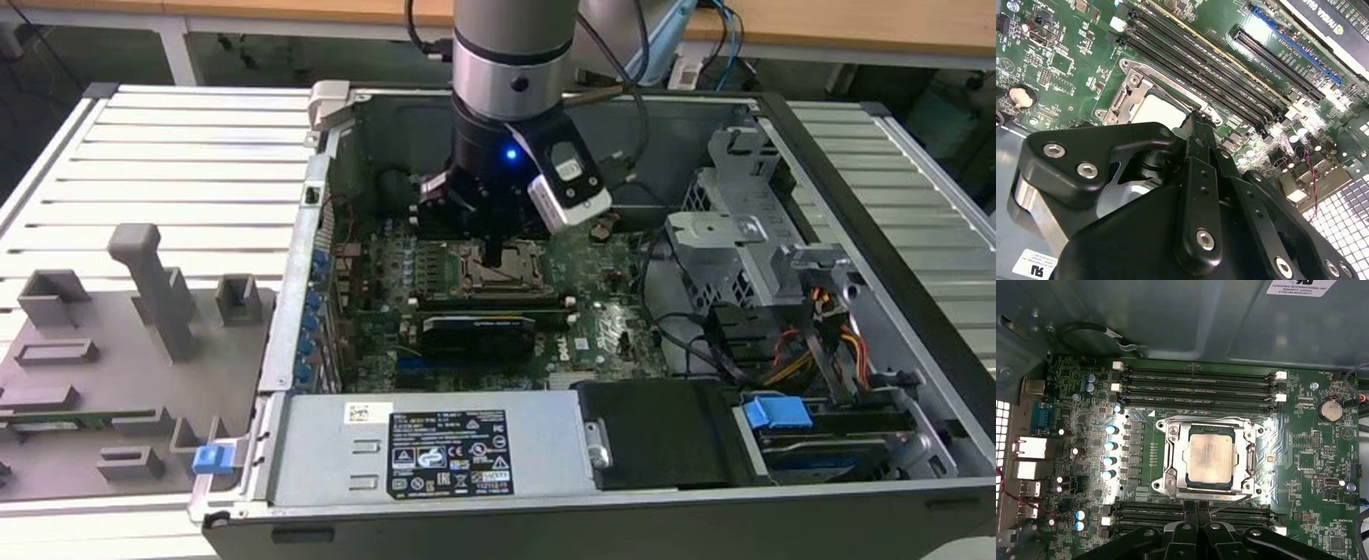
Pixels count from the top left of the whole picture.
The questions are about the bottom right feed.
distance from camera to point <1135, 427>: 8.3 inches
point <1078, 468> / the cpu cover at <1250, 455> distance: 6.2 inches
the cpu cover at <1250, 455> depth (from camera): 8.3 inches
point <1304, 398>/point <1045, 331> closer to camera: point <1045, 331>
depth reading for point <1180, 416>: 8.5 inches
